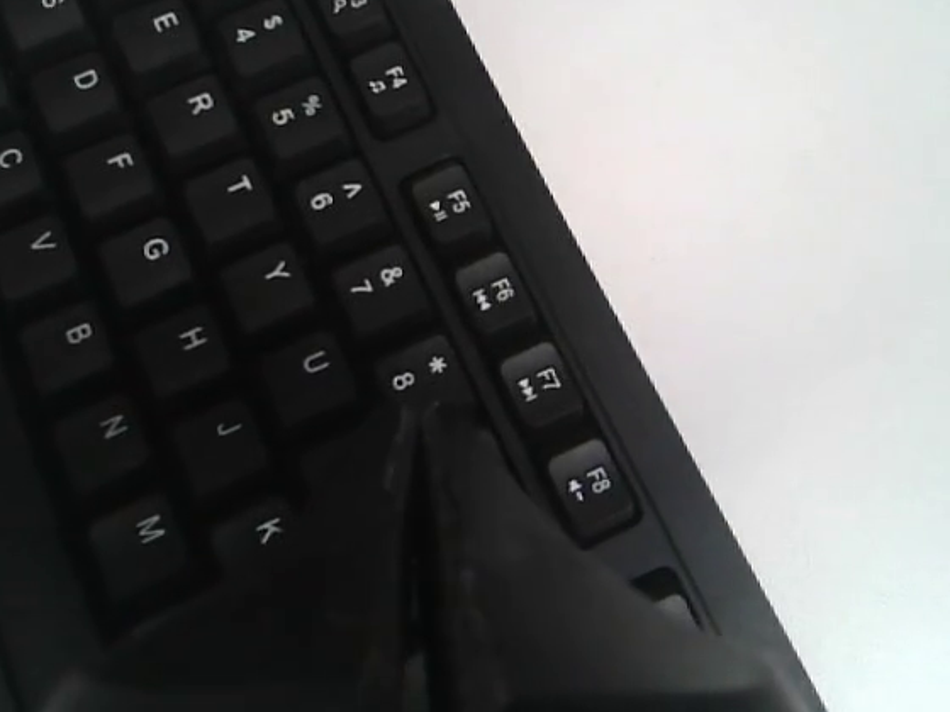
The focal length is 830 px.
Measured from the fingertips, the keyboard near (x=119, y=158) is 92 millimeters away.
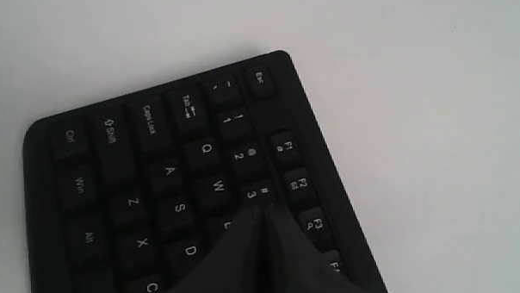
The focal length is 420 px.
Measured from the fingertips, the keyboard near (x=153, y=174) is 92 millimeters away.
